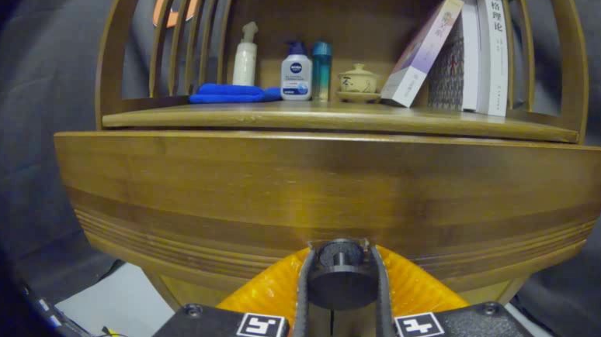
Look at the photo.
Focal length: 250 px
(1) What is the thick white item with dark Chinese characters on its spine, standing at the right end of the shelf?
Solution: A book
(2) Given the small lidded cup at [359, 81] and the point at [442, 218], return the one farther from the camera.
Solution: The small lidded cup at [359, 81]
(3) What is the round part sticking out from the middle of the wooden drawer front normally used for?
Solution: Pulling the drawer open
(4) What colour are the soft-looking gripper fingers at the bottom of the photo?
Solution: The gripper fingers are orange.
